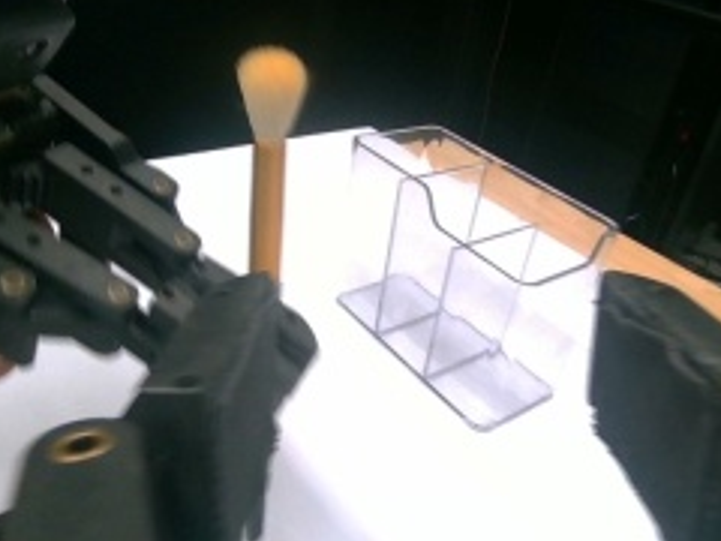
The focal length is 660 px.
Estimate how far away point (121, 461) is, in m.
0.061
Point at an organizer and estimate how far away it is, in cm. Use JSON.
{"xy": [434, 232], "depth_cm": 29.8}
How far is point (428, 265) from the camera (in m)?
0.308
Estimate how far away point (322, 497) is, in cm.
26.9
